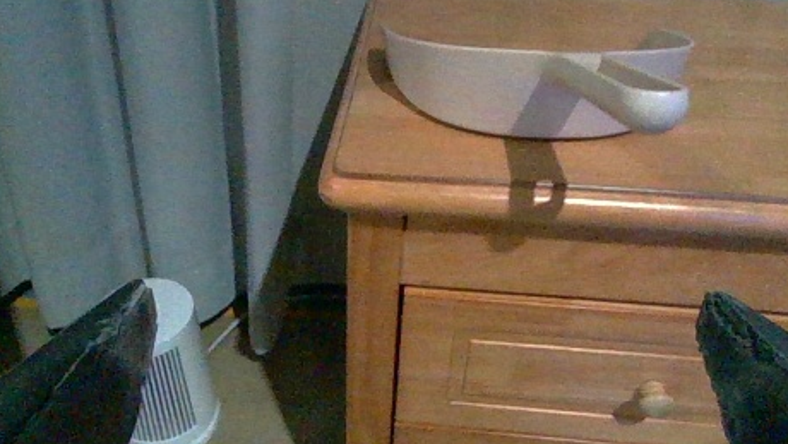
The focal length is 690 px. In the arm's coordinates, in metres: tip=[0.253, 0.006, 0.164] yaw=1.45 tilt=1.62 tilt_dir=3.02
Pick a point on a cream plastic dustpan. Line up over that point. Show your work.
Cream plastic dustpan: pixel (523, 93)
Spot straight below the gripper: below the image
Offset right in the image ≈ 0.092 m
Offset up in the image ≈ 0.319 m
Image right, in the arm's axes = (cos(yaw), sin(yaw)) = (cos(1.45), sin(1.45)) = (0.121, 0.993)
Image up, in the arm's axes = (-sin(yaw), cos(yaw)) = (-0.993, 0.121)
Move = offset right × image right + offset up × image up = 0.092 × (0.121, 0.993) + 0.319 × (-0.993, 0.121) = (-0.306, 0.130) m
Target = tip + move = (0.253, 0.006) + (-0.306, 0.130) = (-0.053, 0.136) m
Distance to move = √((-0.306)² + 0.130²) = 0.332 m
Lined up to begin with (within 0.02 m)? 0.332 ≥ 0.02, so no
